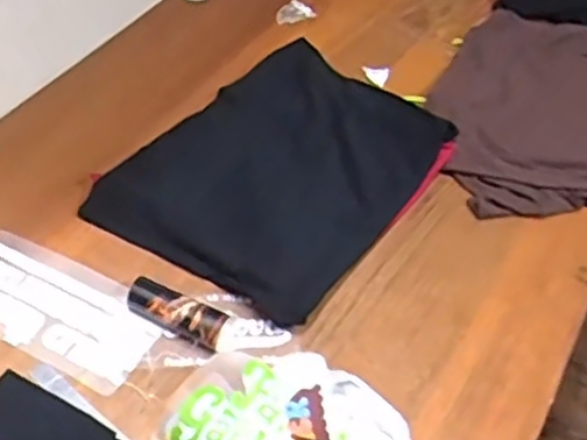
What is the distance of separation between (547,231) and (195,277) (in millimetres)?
536

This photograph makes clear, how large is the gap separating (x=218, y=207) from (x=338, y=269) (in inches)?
7.40

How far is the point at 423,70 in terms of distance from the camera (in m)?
1.44

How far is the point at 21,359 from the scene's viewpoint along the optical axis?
91.0cm

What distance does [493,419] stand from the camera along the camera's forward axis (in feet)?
3.14

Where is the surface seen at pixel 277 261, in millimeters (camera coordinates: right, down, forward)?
(-23, 56, 1041)

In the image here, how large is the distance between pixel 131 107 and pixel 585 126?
2.790ft

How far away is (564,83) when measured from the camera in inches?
59.19

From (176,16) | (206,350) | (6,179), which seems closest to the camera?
(206,350)

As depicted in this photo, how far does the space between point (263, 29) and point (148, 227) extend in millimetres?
578

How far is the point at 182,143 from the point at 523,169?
0.53m

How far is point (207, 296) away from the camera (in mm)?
1001

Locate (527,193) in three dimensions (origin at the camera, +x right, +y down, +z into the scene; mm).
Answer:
(353, -39, 1227)

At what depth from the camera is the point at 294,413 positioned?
2.846 ft

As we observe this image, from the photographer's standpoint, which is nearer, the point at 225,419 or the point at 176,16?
the point at 225,419

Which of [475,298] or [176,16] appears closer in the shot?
[475,298]

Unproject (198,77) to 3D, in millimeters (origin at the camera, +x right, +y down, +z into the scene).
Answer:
(-164, -242, 1322)

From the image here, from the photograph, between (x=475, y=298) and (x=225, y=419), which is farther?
(x=475, y=298)

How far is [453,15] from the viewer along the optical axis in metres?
1.64

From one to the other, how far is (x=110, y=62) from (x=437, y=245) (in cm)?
61.5

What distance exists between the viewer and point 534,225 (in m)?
1.20

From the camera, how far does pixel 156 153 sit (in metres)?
1.16

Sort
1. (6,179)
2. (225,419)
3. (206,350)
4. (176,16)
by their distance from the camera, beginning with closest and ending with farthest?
(225,419) < (206,350) < (6,179) < (176,16)
